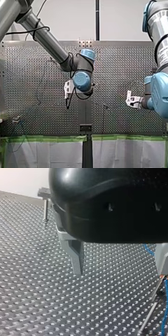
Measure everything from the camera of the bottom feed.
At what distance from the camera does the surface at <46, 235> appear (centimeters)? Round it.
Looks like 68 cm.
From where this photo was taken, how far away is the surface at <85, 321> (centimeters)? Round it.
45 cm from the camera.
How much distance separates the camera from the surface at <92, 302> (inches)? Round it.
About 19 in.
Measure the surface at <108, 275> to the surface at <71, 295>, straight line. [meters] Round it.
Roughly 0.13 m.
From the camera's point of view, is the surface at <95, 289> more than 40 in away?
No
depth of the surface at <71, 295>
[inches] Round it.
The surface at <71, 295> sits about 20 in away.
